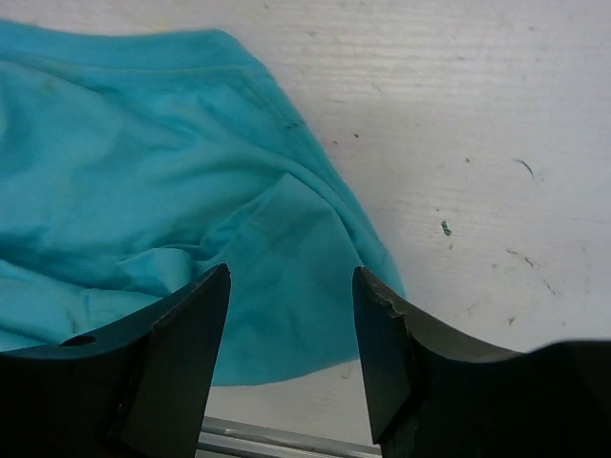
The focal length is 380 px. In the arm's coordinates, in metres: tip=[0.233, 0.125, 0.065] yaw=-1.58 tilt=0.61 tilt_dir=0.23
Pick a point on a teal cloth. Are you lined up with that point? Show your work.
Teal cloth: at (159, 161)
Going straight down, the gripper lands at: (305, 247)
Error right in the image ≈ -0.072 m
Error up in the image ≈ 0.040 m
Image right, in the arm's axes = (cos(yaw), sin(yaw)) = (cos(-1.58), sin(-1.58)) = (-0.009, -1.000)
Image up, in the arm's axes = (-sin(yaw), cos(yaw)) = (1.000, -0.009)
Move = error right × image right + error up × image up = -0.072 × (-0.009, -1.000) + 0.040 × (1.000, -0.009) = (0.041, 0.072) m
Goal = tip + move = (0.233, 0.125) + (0.041, 0.072) = (0.274, 0.197) m
Distance to move = √(0.041² + 0.072²) = 0.083 m
Lined up (within 0.02 m)? 0.083 ≥ 0.02, so no
